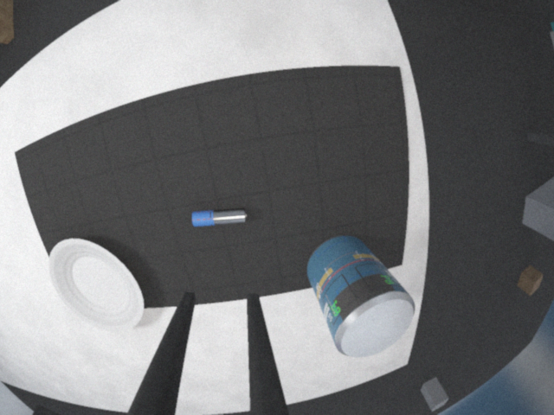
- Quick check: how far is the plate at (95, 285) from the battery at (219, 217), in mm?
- 194 mm.
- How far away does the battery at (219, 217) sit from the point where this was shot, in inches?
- 8.9 in.
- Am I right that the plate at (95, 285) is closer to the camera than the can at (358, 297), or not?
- No.
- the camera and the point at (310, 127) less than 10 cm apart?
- No.
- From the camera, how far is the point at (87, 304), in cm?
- 24.6 cm.
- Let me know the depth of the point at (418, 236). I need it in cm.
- 28.8 cm.
